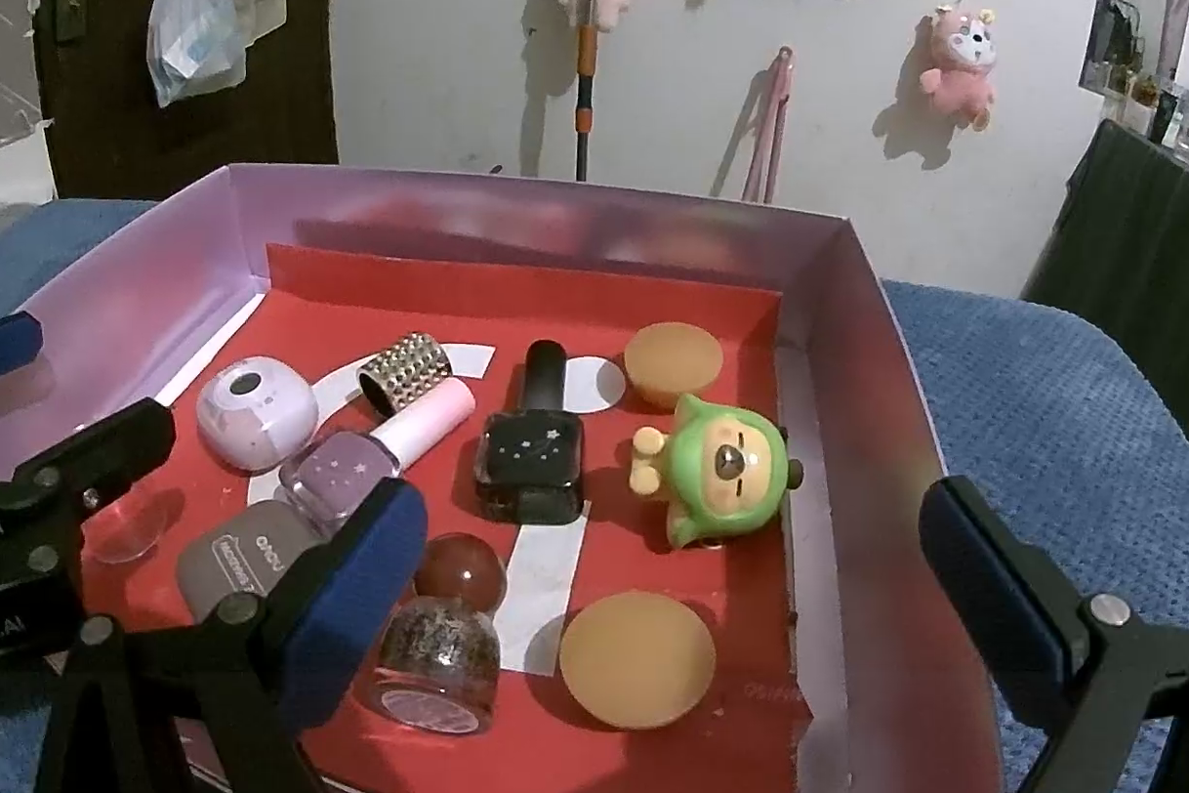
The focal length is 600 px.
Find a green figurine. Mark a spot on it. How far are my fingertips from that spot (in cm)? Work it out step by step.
Where the fingertips would meet: pixel (676, 475), depth ≈ 12.9 cm
Green figurine: pixel (726, 468), depth ≈ 16.4 cm
Ahead = object depth - fingertip depth = 16.4 - 12.9 = 3.5 cm
Right of the fingertips ≈ 1.4 cm
Down from the fingertips ≈ 0.8 cm
Total distance = √(ahead² + right² + down²) = √(3.5² + 1.4² + 0.8²) = 3.9 cm
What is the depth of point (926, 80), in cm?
103.3
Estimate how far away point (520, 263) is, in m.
0.258
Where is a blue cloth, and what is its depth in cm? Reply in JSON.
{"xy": [1041, 410], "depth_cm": 25.0}
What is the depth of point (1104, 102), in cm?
106.6
